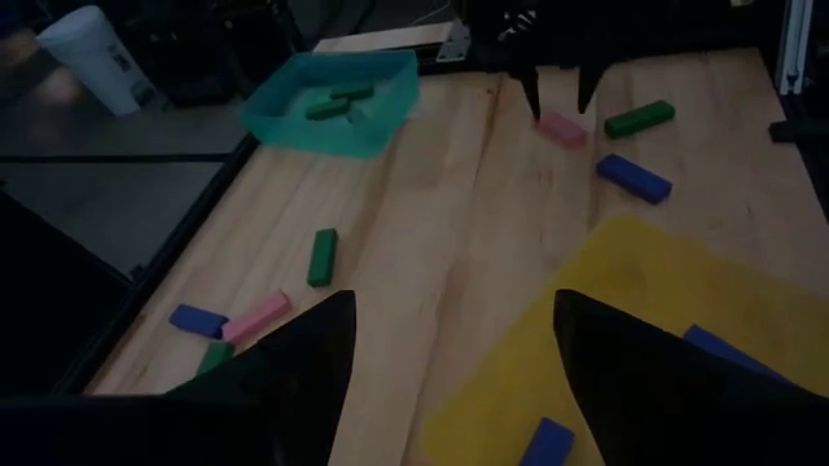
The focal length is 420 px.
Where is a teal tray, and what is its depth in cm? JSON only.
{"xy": [352, 135], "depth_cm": 58.9}
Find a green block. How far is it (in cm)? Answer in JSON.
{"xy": [657, 111], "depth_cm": 51.3}
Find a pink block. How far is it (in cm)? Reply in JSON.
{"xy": [246, 325], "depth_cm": 45.8}
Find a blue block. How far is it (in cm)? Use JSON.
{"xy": [619, 170], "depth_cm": 46.6}
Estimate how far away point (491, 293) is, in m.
0.423
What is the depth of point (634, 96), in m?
0.561
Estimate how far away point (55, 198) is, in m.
2.606
